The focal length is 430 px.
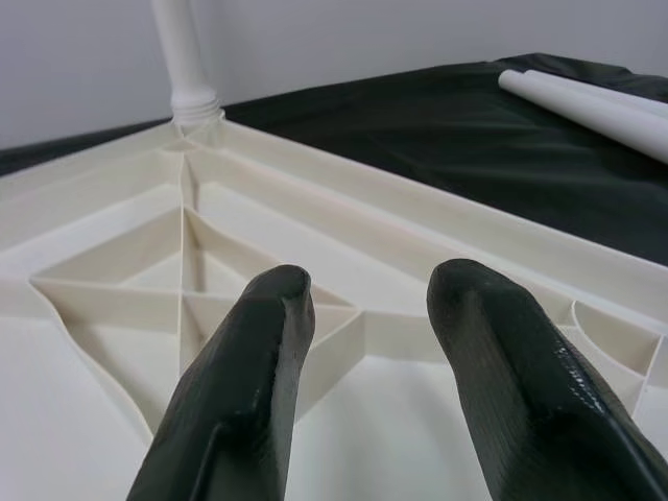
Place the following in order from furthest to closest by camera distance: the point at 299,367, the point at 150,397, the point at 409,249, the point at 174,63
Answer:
the point at 174,63
the point at 409,249
the point at 150,397
the point at 299,367

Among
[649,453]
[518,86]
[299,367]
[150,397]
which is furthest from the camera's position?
[518,86]

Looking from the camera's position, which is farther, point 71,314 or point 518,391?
point 71,314

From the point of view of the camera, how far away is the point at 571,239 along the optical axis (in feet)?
0.659

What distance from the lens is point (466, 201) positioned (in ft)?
0.770

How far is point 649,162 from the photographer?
0.389 m

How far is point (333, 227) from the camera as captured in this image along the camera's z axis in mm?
276

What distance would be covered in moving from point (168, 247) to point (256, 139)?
12.9 cm

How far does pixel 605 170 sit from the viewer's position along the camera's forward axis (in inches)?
15.20

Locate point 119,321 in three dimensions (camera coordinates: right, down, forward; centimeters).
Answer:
(-10.3, 3.5, 20.0)

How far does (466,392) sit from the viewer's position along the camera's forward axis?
0.082 m

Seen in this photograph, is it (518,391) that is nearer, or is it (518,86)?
(518,391)

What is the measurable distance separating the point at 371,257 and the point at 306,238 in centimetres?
4.7

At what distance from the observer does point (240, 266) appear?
0.784 ft

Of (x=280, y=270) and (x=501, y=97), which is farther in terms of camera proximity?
(x=501, y=97)

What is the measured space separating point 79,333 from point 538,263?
0.226m

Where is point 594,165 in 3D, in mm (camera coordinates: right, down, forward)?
(238, -76, 395)

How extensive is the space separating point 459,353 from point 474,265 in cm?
1.9

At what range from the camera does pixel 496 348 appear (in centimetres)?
6.7

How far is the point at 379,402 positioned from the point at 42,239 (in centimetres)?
24.1

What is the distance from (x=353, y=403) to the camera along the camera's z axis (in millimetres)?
171

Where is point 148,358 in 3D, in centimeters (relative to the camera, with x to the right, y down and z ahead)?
(-8.3, 4.9, 18.6)
